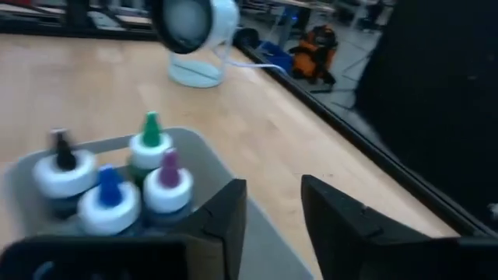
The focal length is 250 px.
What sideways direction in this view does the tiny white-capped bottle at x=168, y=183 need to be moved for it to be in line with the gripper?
right
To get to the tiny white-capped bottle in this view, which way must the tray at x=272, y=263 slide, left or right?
left
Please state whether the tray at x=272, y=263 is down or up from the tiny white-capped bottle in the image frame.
down
